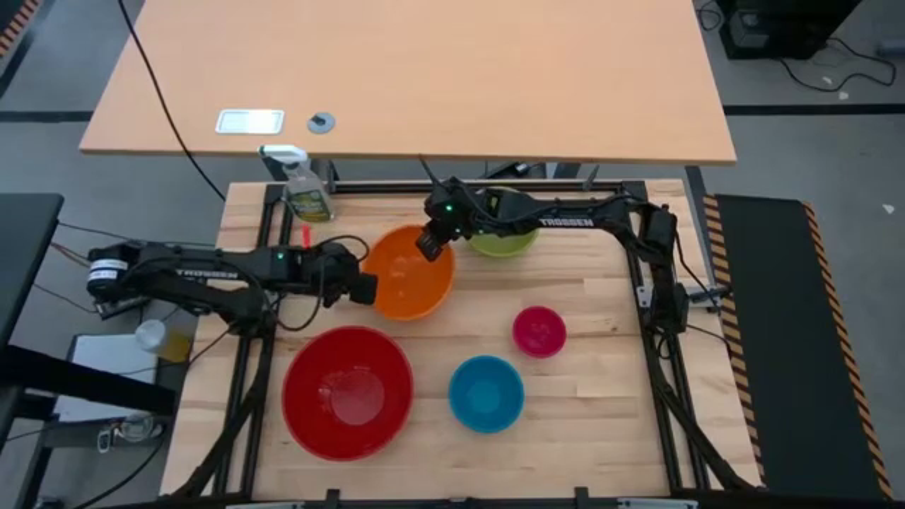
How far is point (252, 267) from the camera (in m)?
0.747
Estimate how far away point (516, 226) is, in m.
0.804
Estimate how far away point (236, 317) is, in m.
0.886
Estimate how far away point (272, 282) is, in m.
0.761
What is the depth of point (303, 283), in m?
0.791
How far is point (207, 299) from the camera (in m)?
0.840
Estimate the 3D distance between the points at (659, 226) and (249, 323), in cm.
78.9
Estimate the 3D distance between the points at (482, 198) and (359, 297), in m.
0.311
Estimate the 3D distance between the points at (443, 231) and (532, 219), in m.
0.213
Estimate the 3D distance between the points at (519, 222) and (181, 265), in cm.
55.2
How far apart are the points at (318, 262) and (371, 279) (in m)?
0.129
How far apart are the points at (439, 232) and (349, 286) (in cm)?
21.2
